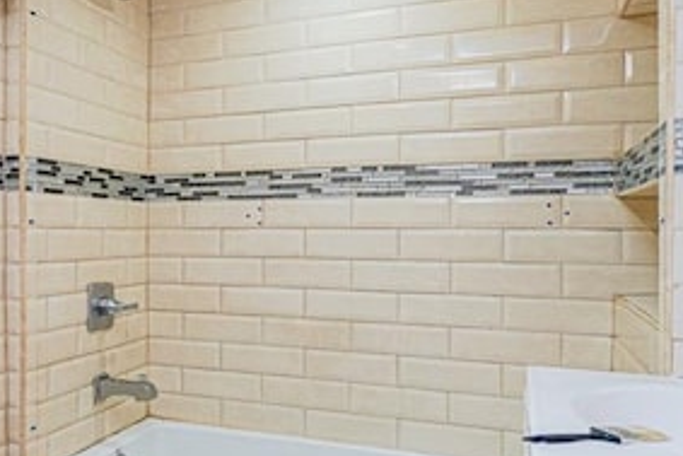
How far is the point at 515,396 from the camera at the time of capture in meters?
2.41

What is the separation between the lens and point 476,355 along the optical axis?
2.42 m

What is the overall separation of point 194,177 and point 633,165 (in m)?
1.46

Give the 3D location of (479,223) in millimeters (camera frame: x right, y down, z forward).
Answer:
(425, -17, 2429)

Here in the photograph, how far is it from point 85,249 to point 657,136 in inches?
66.9

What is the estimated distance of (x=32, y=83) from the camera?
1.93 metres

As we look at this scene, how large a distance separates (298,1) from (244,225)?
2.83 feet

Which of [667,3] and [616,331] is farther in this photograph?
[616,331]

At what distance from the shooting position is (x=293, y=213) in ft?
8.37

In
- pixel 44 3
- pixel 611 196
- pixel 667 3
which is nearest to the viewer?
pixel 667 3

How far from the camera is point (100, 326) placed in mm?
2297

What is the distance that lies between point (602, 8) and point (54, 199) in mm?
1833

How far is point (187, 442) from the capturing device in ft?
8.36

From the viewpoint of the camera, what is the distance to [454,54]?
2.43 m

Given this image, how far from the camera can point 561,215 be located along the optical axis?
239cm

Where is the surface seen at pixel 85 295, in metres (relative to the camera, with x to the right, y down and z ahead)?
(-0.90, 0.24, 2.22)

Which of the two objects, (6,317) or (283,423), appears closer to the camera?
(6,317)

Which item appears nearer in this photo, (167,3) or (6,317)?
(6,317)

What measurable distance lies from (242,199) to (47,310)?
2.90 ft

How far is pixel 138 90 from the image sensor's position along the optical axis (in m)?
2.60

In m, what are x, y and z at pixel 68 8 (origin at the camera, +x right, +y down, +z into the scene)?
(-0.92, -0.75, 2.13)

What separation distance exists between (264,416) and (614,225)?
4.41ft

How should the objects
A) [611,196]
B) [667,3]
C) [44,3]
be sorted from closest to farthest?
[667,3] < [44,3] < [611,196]
